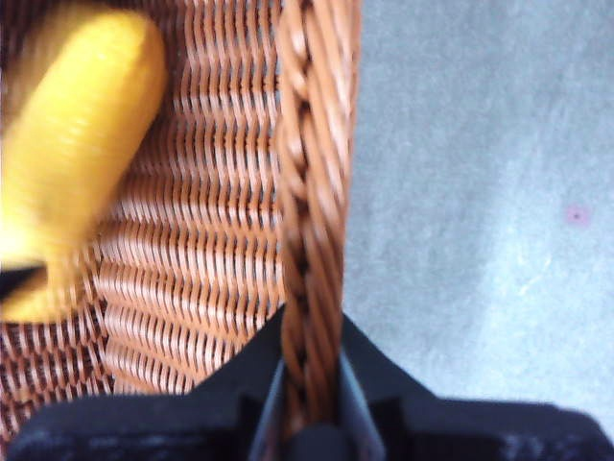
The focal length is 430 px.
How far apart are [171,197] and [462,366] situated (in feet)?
0.585

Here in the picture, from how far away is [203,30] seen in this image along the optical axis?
0.185m

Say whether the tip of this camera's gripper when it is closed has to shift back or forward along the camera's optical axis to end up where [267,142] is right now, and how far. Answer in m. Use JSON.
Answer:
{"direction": "forward", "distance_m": 0.050}

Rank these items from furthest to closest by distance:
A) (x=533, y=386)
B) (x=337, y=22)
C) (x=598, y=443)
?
(x=533, y=386), (x=337, y=22), (x=598, y=443)

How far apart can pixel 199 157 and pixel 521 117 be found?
0.522 ft

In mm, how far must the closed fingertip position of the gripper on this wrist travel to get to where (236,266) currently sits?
69

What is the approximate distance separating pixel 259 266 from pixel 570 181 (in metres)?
0.160

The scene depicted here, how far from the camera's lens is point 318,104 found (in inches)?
3.37

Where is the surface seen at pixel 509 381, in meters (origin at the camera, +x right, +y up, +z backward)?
(0.105, -0.082, -0.234)

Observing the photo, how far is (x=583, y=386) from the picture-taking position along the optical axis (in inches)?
8.84

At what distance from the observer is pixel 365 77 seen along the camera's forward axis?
0.781ft

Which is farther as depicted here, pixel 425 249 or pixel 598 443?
pixel 425 249

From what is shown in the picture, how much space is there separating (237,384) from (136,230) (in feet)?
0.489

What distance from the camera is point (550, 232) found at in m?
0.221

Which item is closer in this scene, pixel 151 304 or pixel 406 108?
pixel 151 304

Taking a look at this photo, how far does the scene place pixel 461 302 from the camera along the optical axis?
0.777 ft

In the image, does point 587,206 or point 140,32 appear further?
point 587,206

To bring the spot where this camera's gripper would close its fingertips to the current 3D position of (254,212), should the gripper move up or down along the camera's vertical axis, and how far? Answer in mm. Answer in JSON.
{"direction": "up", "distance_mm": 36}

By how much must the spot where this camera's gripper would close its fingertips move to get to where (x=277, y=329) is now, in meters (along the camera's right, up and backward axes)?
(-0.010, 0.005, 0.016)

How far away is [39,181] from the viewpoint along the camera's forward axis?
0.594ft

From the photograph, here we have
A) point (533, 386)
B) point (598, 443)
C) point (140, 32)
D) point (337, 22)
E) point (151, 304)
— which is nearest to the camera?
point (598, 443)

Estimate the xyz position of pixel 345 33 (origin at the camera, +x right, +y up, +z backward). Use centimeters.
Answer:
(0.6, 3.8, -8.3)

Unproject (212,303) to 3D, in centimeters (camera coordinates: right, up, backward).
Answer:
(-4.5, -3.2, -18.9)

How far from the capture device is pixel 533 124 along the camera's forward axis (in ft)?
0.714

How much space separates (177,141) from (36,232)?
0.071 meters

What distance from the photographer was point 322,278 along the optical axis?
91 millimetres

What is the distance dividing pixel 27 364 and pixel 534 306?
26.1cm
